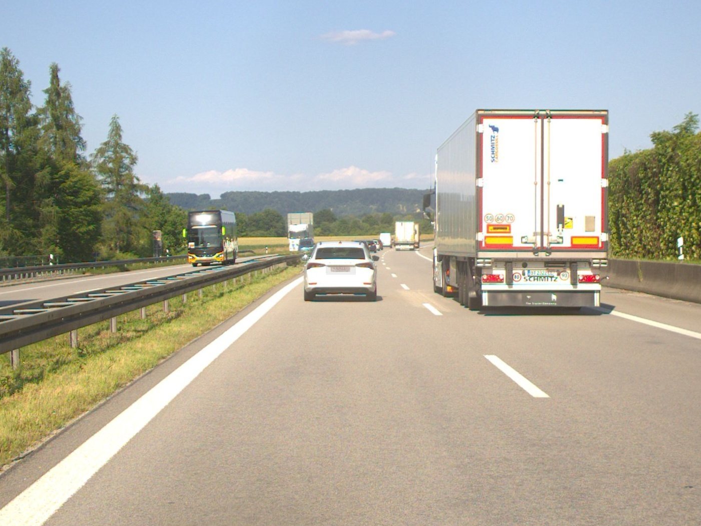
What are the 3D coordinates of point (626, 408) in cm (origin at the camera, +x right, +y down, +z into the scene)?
(246, 129, 1532)

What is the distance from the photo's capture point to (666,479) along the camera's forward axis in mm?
10886

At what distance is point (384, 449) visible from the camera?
12370 millimetres

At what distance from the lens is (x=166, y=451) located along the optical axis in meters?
12.2

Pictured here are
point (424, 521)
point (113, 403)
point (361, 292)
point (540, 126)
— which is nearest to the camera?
point (424, 521)

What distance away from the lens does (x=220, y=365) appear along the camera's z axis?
20171 mm

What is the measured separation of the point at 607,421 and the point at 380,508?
16.1 ft

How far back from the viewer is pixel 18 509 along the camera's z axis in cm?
953

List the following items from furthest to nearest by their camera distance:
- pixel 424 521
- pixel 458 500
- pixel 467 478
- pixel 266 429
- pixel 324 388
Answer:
pixel 324 388 → pixel 266 429 → pixel 467 478 → pixel 458 500 → pixel 424 521

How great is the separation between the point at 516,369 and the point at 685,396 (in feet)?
11.3

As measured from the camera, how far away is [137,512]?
9416 millimetres

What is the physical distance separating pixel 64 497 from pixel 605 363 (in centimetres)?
1169

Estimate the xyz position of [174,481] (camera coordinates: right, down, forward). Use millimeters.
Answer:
(-1090, 1344, 10656)

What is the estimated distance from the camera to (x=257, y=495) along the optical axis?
1011 cm

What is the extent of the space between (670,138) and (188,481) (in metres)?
44.0

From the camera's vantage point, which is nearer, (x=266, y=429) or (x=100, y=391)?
(x=266, y=429)

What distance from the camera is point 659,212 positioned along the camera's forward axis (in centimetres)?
5789

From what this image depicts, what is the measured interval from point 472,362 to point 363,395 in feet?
15.1

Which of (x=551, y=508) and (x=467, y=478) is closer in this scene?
(x=551, y=508)

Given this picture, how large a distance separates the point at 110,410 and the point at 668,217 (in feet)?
139

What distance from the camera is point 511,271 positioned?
32.9 meters

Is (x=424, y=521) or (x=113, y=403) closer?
(x=424, y=521)

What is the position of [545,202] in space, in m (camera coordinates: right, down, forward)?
(3.72, -1.15, 32.73)
